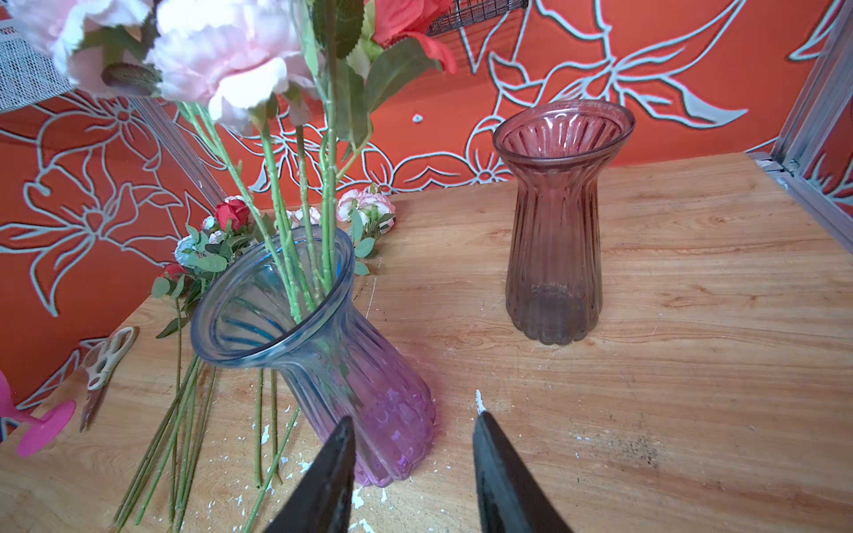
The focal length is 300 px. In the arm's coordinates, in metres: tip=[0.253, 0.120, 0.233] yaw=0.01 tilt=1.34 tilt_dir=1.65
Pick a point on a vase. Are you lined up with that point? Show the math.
Vase: at (558, 141)
Where the gripper would land if it went straight down: below the picture
Offset right in the picture ~ 0.119 m
Offset up in the picture ~ 0.229 m
Picture right, in the arm's axes = (cos(yaw), sin(yaw)) = (cos(0.01), sin(0.01)) = (1.000, 0.010)
Picture up, in the arm's axes = (-sin(yaw), cos(yaw)) = (-0.010, 1.000)
Move = offset right * picture right + offset up * picture up = 0.119 * (1.000, 0.010) + 0.229 * (-0.010, 1.000) = (0.117, 0.230) m
New position = tip + move = (0.253, 0.120) + (0.117, 0.230) = (0.370, 0.350) m
Distance to move = sqrt(0.117**2 + 0.230**2) = 0.258 m
Lined up (within 0.02 m)? 0.258 >= 0.02, so no
